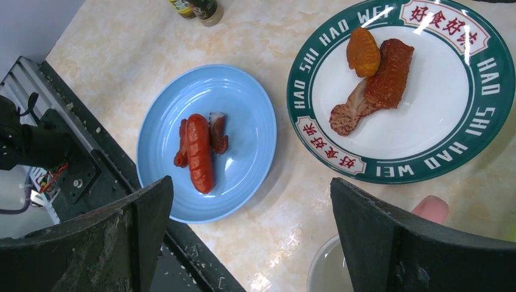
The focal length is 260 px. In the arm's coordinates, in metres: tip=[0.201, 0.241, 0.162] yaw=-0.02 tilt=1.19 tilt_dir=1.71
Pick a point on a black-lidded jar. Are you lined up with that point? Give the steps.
Black-lidded jar: at (210, 17)
Going straight down, the gripper lands at: (304, 204)
Error right in the picture ≈ -0.118 m
Error up in the picture ≈ 0.265 m
Picture right, in the arm's axes = (cos(yaw), sin(yaw)) = (cos(-0.02), sin(-0.02)) = (1.000, -0.020)
Picture up, in the arm's axes = (-sin(yaw), cos(yaw)) = (0.020, 1.000)
Move = error right × picture right + error up × picture up = -0.118 × (1.000, -0.020) + 0.265 × (0.020, 1.000) = (-0.113, 0.267) m
New position = tip + move = (0.201, 0.241) + (-0.113, 0.267) = (0.088, 0.508) m
Length of the move = √((-0.113)² + 0.267²) = 0.290 m
Lined up (within 0.02 m)? 0.290 ≥ 0.02, so no
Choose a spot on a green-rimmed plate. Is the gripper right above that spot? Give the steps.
Green-rimmed plate: at (411, 142)
Going straight down, the gripper lands at: (304, 204)
Error right in the picture ≈ 0.109 m
Error up in the picture ≈ 0.055 m
Picture right, in the arm's axes = (cos(yaw), sin(yaw)) = (cos(-0.02), sin(-0.02)) = (1.000, -0.020)
Picture up, in the arm's axes = (-sin(yaw), cos(yaw)) = (0.020, 1.000)
Move = error right × picture right + error up × picture up = 0.109 × (1.000, -0.020) + 0.055 × (0.020, 1.000) = (0.110, 0.053) m
New position = tip + move = (0.201, 0.241) + (0.110, 0.053) = (0.311, 0.294) m
Length of the move = √(0.110² + 0.053²) = 0.122 m
Lined up (within 0.02 m)? 0.122 ≥ 0.02, so no
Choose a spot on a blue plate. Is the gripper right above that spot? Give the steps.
Blue plate: at (215, 88)
Going straight down, the gripper lands at: (304, 204)
Error right in the picture ≈ -0.108 m
Error up in the picture ≈ 0.153 m
Picture right, in the arm's axes = (cos(yaw), sin(yaw)) = (cos(-0.02), sin(-0.02)) = (1.000, -0.020)
Picture up, in the arm's axes = (-sin(yaw), cos(yaw)) = (0.020, 1.000)
Move = error right × picture right + error up × picture up = -0.108 × (1.000, -0.020) + 0.153 × (0.020, 1.000) = (-0.105, 0.155) m
New position = tip + move = (0.201, 0.241) + (-0.105, 0.155) = (0.096, 0.396) m
Length of the move = √((-0.105)² + 0.155²) = 0.187 m
Lined up (within 0.02 m)? 0.187 ≥ 0.02, so no
